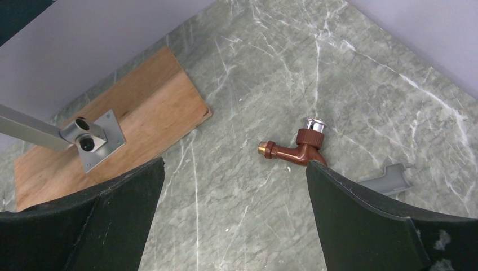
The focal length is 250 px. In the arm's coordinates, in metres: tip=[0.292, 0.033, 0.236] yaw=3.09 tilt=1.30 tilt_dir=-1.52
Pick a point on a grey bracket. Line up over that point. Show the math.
Grey bracket: pixel (389, 184)
Where the gripper would land: (293, 208)
Error right in the image ≈ 0.126 m
Error up in the image ≈ 0.025 m
Image right, in the arm's axes = (cos(yaw), sin(yaw)) = (cos(3.09), sin(3.09)) = (-0.999, 0.052)
Image up, in the arm's axes = (-sin(yaw), cos(yaw)) = (-0.052, -0.999)
Move = error right × image right + error up × image up = 0.126 × (-0.999, 0.052) + 0.025 × (-0.052, -0.999) = (-0.127, -0.018) m
Target = tip + move = (0.292, 0.033) + (-0.127, -0.018) = (0.165, 0.015) m
Distance to move = √((-0.127)² + (-0.018)²) = 0.128 m
Already lined up (within 0.02 m)? 0.128 ≥ 0.02, so no
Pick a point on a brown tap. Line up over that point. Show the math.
Brown tap: pixel (309, 139)
Where the gripper would land: (293, 208)
Error right in the image ≈ 0.034 m
Error up in the image ≈ 0.088 m
Image right, in the arm's axes = (cos(yaw), sin(yaw)) = (cos(3.09), sin(3.09)) = (-0.999, 0.052)
Image up, in the arm's axes = (-sin(yaw), cos(yaw)) = (-0.052, -0.999)
Move = error right × image right + error up × image up = 0.034 × (-0.999, 0.052) + 0.088 × (-0.052, -0.999) = (-0.039, -0.086) m
Target = tip + move = (0.292, 0.033) + (-0.039, -0.086) = (0.253, -0.053) m
Distance to move = √((-0.039)² + (-0.086)²) = 0.094 m
Already lined up (within 0.02 m)? 0.094 ≥ 0.02, so no
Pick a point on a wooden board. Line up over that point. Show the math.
Wooden board: pixel (156, 104)
Where the gripper would land: (293, 208)
Error right in the image ≈ -0.249 m
Error up in the image ≈ 0.205 m
Image right, in the arm's axes = (cos(yaw), sin(yaw)) = (cos(3.09), sin(3.09)) = (-0.999, 0.052)
Image up, in the arm's axes = (-sin(yaw), cos(yaw)) = (-0.052, -0.999)
Move = error right × image right + error up × image up = -0.249 × (-0.999, 0.052) + 0.205 × (-0.052, -0.999) = (0.238, -0.218) m
Target = tip + move = (0.292, 0.033) + (0.238, -0.218) = (0.530, -0.185) m
Distance to move = √(0.238² + (-0.218)²) = 0.323 m
Already lined up (within 0.02 m)? 0.323 ≥ 0.02, so no
